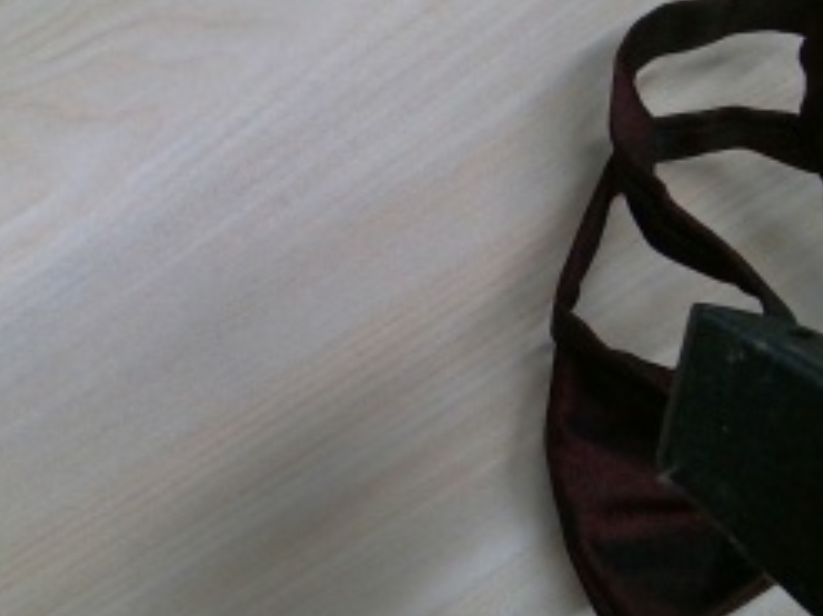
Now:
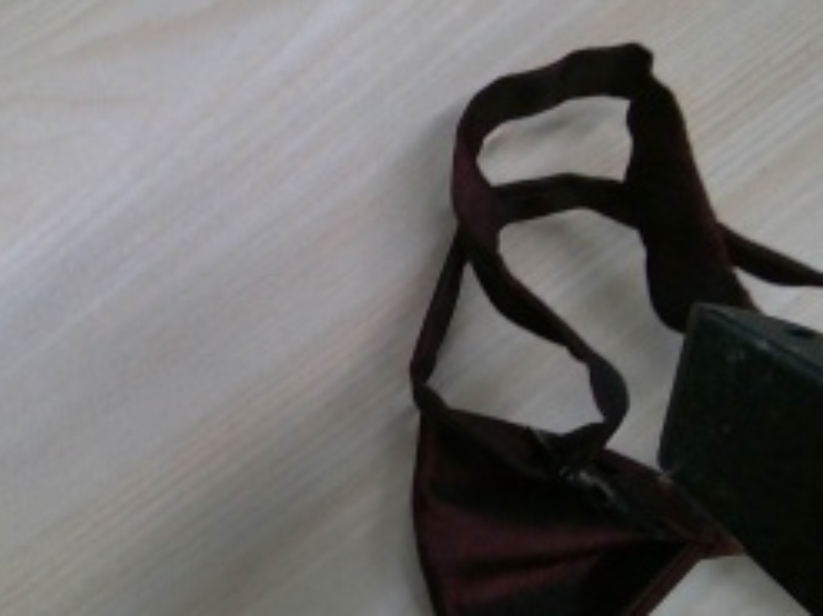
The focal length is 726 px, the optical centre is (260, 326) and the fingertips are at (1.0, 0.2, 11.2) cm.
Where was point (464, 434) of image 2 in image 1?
[609, 369]
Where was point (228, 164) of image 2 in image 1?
[364, 91]
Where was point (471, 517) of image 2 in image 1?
[612, 455]
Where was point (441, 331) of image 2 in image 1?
[584, 266]
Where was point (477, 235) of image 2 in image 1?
[636, 163]
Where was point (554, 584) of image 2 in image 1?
[696, 530]
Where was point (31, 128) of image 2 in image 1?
[165, 48]
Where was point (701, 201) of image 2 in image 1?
out of view
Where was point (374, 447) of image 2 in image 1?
[506, 382]
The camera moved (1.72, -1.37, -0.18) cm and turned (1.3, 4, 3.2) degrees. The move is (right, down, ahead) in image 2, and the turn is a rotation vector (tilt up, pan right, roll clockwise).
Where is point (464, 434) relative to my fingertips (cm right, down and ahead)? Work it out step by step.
Same point in image 1: (609, 369)
Lens distortion: small
With the camera's turn undone = (609, 369) rotated by (-1.3, -4, -3.2) degrees = (551, 366)
Shift in x = 551 - 464 = 87 px
Pixels from centre = 551 - 260 = 291 px
Depth = (focal length * move right - pixels from centre * move ahead) / shift = (726 * 1.72 - 291 * (-0.18)) / 87 = (1248.72 - (-52.38)) / 87 = 1301.1 / 87 = 15.0 cm
Right of the camera = (x - centre x) * depth / focal length = (464 - 260) * 15.0 / 726 = 4.2 cm
Down from the camera = (y - centre y) * depth / focal length = (434 - 326) * 15.0 / 726 = 2.2 cm
From the fingertips = (right, down, depth) - fingertips = (4.2, 2.2, 15.0) - (1.0, 0.2, 11.2) = (3.2, 2.0, 3.8) cm
Between the fingers? no
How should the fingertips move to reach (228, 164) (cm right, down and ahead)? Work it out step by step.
Same point in image 1: (364, 91)
Lens distortion: small
With the camera's turn undone = (364, 91) rotated by (-1.3, -4, -3.2) degrees = (300, 107)
Shift in x = 300 - 228 = 72 px
Pixels from centre = 300 - 260 = 40 px
Depth = (focal length * move right - pixels from centre * move ahead) / shift = (726 * 1.72 - 40 * (-0.18)) / 72 = (1248.72 - (-7.2)) / 72 = 1255.92 / 72 = 17.4 cm
Right of the camera = (x - centre x) * depth / focal length = (228 - 260) * 17.4 / 726 = -0.8 cm
Down from the camera = (y - centre y) * depth / focal length = (164 - 326) * 17.4 / 726 = -3.9 cm
From the fingertips = (right, down, depth) - fingertips = (-0.8, -3.9, 17.4) - (1.0, 0.2, 11.2) = (-1.8, -4.1, 6.2) cm
Between the fingers? no
